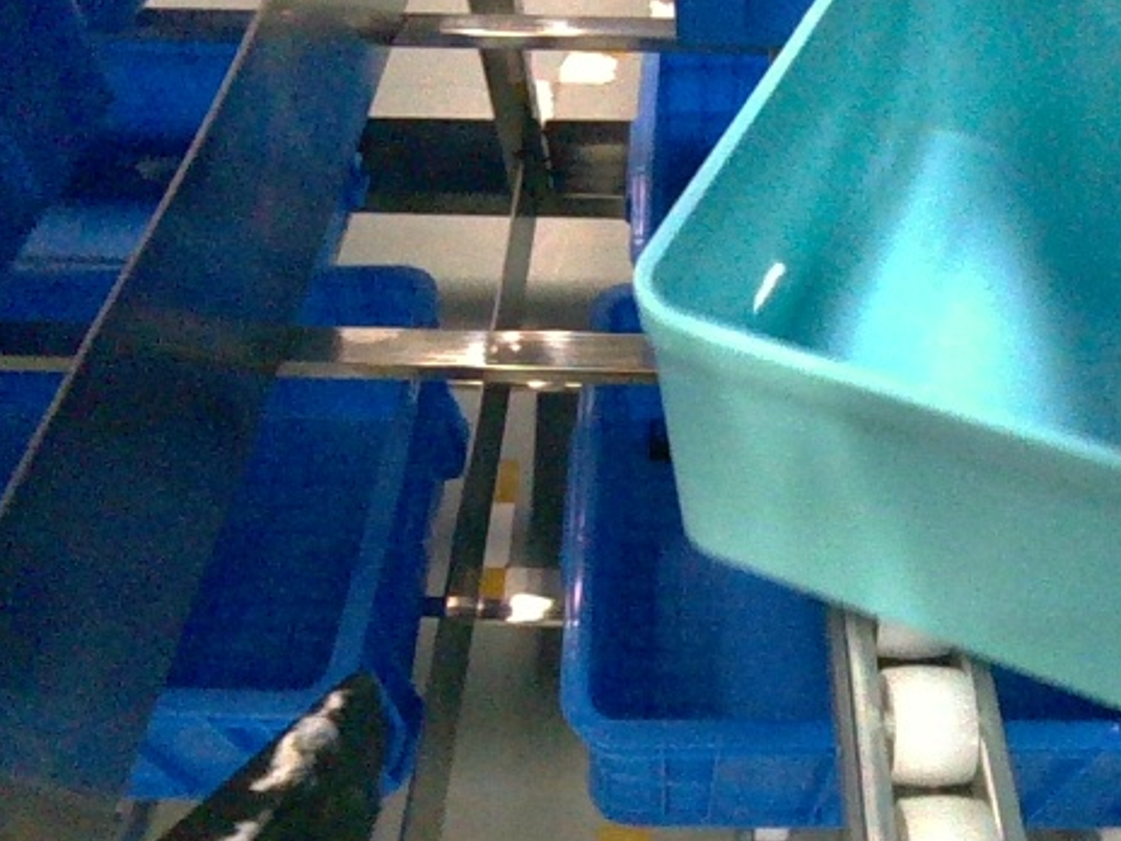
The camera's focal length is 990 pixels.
Q1. To protect a centred gripper from the bin at (1049, 363), on which side should a bumper pad go, right or left?
A1. right

Q2. If the white roller track at (928, 752) were knocked straight sideways toward the farther of the photo's left and right edges, which edge would it head for, right or left?
A2. left

